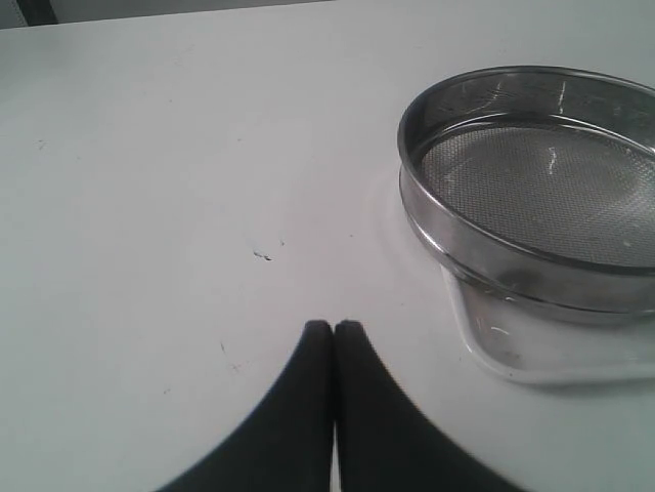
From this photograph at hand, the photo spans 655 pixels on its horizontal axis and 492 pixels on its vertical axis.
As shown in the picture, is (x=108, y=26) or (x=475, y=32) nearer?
(x=475, y=32)

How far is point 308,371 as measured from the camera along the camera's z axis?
0.09 metres

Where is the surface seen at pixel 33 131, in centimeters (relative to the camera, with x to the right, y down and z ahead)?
(-26.5, -8.2, 46.0)

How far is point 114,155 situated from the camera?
16.68 inches

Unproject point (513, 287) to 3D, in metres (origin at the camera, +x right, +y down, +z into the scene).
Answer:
(0.098, 0.034, 0.265)

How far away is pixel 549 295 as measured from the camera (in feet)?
0.84

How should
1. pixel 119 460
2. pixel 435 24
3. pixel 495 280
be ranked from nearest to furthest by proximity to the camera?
pixel 119 460 → pixel 495 280 → pixel 435 24

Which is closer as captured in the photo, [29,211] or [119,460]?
[119,460]

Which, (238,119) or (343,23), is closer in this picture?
(238,119)

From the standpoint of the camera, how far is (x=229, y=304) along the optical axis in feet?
0.97

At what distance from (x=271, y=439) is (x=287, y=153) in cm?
35.4

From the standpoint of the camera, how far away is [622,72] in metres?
0.48

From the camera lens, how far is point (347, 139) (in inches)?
16.60

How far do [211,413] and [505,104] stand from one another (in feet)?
0.98

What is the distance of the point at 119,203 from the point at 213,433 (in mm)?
203

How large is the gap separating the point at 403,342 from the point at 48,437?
0.590 feet

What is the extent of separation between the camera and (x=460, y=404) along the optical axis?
24.3cm

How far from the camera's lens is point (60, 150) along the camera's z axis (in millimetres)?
435

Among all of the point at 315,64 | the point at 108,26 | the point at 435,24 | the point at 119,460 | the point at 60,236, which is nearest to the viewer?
the point at 119,460

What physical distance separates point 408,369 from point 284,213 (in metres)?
0.15

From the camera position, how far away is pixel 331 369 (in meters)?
0.09

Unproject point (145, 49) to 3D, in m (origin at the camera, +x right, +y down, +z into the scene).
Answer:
(-0.208, -0.199, 0.585)

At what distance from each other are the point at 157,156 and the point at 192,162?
35mm
